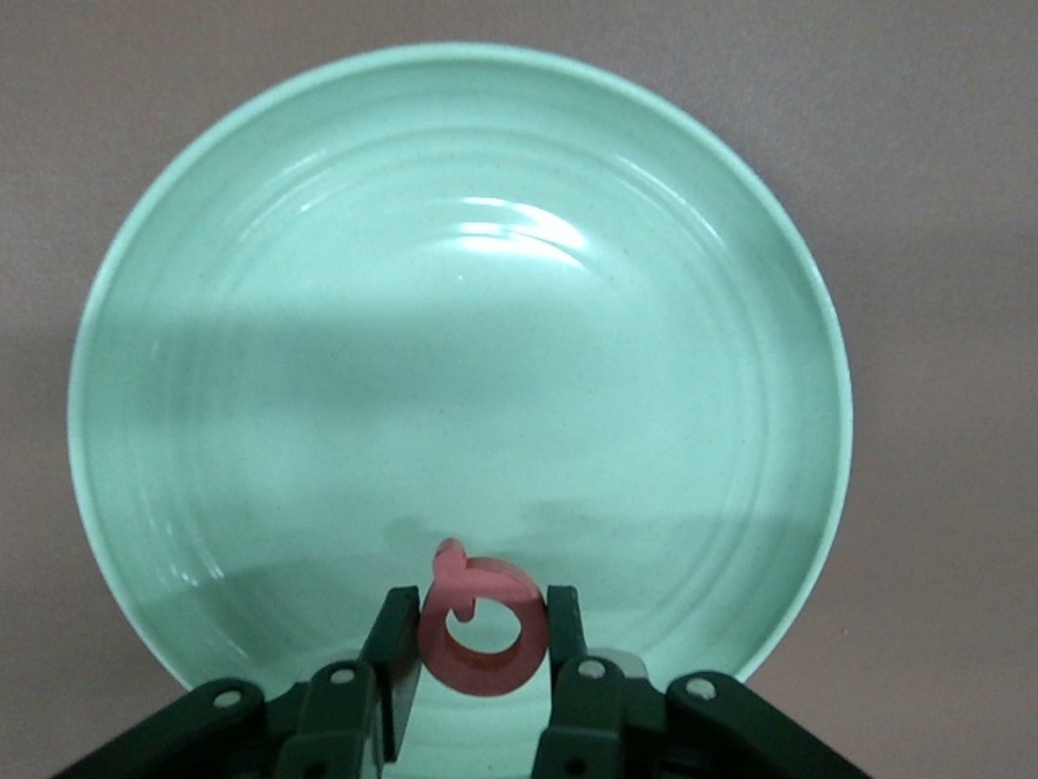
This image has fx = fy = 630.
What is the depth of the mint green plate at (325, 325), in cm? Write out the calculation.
Actual span ≈ 19.1 cm
Opposite edges: (72, 375), (845, 359)
Span in the image = sqrt((845 - 72)^2 + (375 - 359)^2) = 773 px
Distance = focal length * actual span / span in the image = 630 * 19.1 / 773 = 15.6 cm
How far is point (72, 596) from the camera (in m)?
0.189
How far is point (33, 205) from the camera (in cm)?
16.5
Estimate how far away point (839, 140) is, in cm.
16.8
